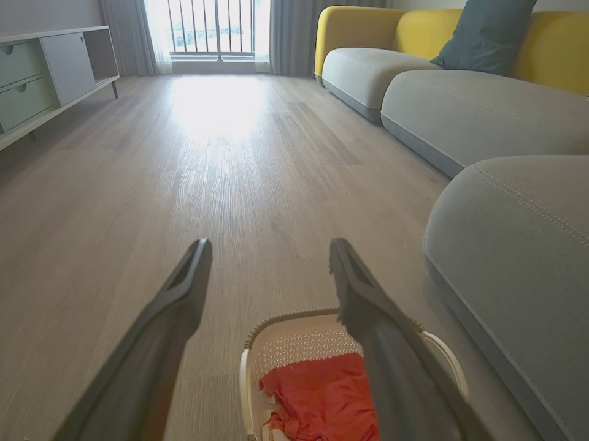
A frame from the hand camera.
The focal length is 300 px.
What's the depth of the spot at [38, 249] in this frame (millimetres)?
794 mm.
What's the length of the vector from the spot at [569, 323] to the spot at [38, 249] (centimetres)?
115 cm.
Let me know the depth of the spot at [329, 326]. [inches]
20 in.
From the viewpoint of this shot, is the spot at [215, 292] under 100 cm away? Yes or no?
Yes.
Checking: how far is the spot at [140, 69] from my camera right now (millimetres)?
2908 mm.
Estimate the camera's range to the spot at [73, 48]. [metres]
1.43 m.
